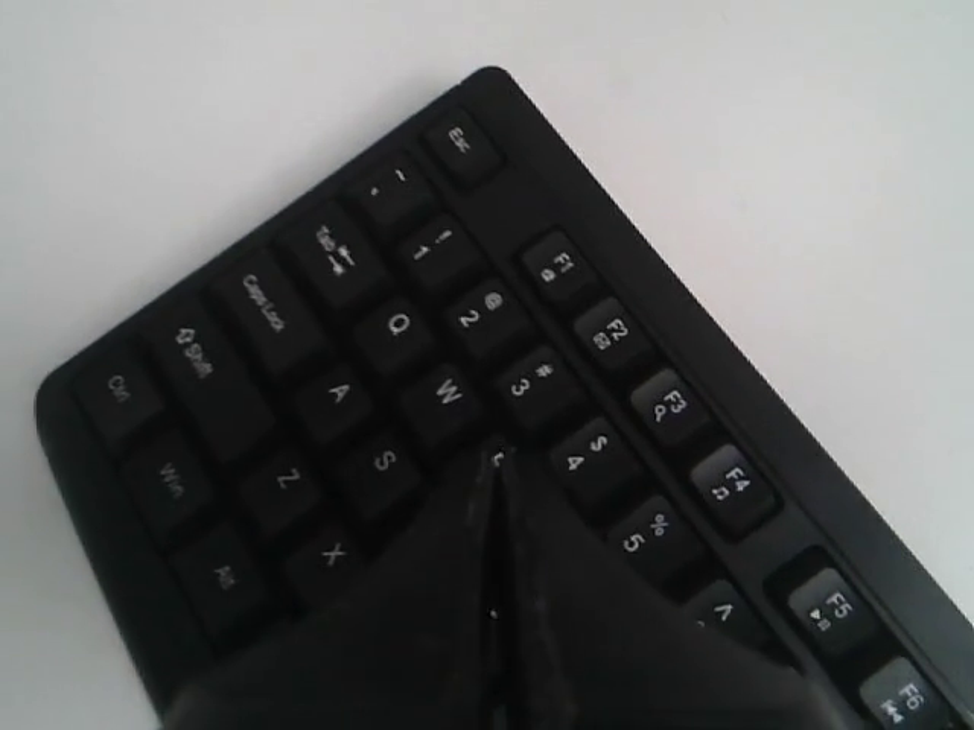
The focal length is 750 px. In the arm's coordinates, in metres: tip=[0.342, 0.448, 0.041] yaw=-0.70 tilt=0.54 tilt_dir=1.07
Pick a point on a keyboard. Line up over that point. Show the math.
Keyboard: pixel (458, 295)
Where the gripper would land: (514, 522)
Error right in the picture ≈ -0.011 m
Error up in the picture ≈ 0.049 m
Picture right, in the arm's axes = (cos(yaw), sin(yaw)) = (cos(-0.70), sin(-0.70)) = (0.765, -0.644)
Picture up, in the arm's axes = (-sin(yaw), cos(yaw)) = (0.644, 0.765)
Move = error right × picture right + error up × picture up = -0.011 × (0.765, -0.644) + 0.049 × (0.644, 0.765) = (0.023, 0.045) m
New position = tip + move = (0.342, 0.448) + (0.023, 0.045) = (0.365, 0.493) m
Distance to move = √(0.023² + 0.045²) = 0.051 m
Lined up to begin with (within 0.02 m)? 0.051 ≥ 0.02, so no
